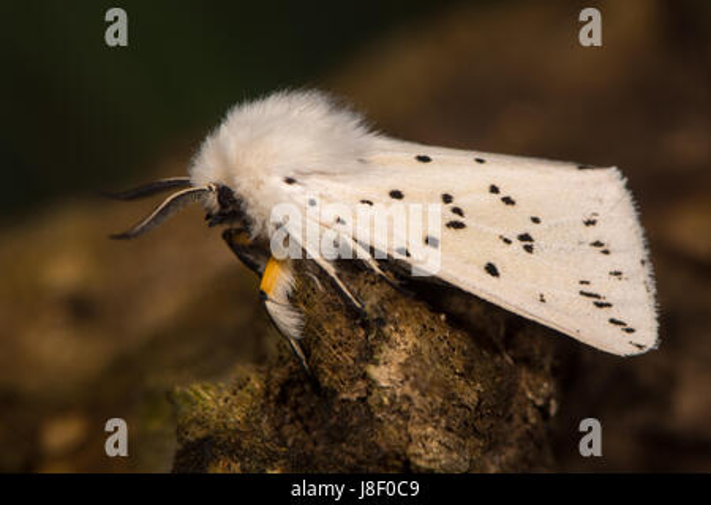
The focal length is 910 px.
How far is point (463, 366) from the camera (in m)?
0.037
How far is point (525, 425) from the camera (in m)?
0.039
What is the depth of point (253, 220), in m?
0.039
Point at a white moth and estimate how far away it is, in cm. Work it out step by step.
Position in the image: (481, 196)
Edges: (120, 196), (651, 276)
Apparent span = √((651 - 120)² + (276 - 196)²) = 537 px
Actual span ≈ 2.3 cm
Distance from the camera = focal length × actual span / apparent span = 910 × 2.3 / 537 = 3.9 cm
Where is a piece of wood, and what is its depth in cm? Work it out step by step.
Position in the image: (381, 389)
Edges: (179, 414), (549, 370)
Apparent span = √((549 - 179)² + (414 - 370)²) = 373 px
Actual span ≈ 1.5 cm
Distance from the camera = focal length × actual span / apparent span = 910 × 1.5 / 373 = 3.7 cm
